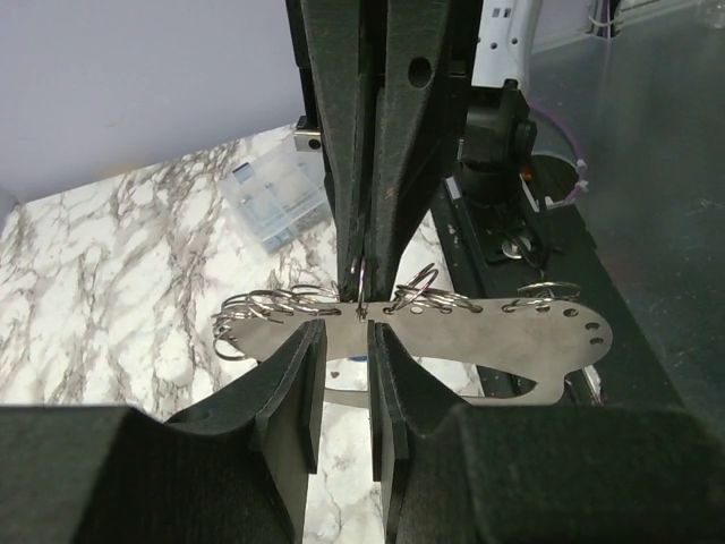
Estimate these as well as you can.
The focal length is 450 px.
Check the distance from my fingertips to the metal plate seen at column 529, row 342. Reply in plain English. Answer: Close to 6.7cm.
